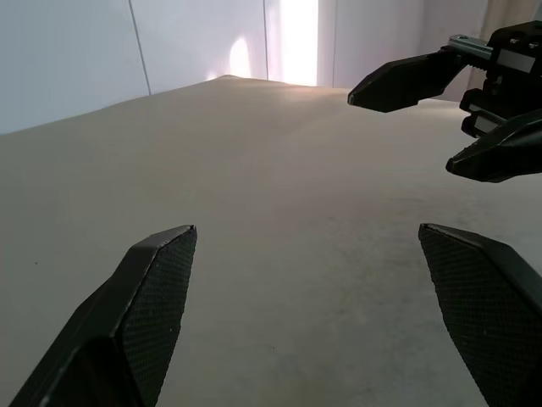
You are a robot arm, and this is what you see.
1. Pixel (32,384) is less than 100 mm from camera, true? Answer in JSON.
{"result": true}
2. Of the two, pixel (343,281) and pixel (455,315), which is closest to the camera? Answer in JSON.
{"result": "pixel (455,315)"}
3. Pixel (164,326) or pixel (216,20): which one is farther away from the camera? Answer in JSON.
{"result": "pixel (216,20)"}
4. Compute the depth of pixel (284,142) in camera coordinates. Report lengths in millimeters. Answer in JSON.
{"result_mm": 444}
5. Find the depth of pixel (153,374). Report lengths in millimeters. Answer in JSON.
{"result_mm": 69}
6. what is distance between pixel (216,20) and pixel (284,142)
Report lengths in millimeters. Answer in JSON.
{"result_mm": 565}
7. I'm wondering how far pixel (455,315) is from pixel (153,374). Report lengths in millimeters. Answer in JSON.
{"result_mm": 73}
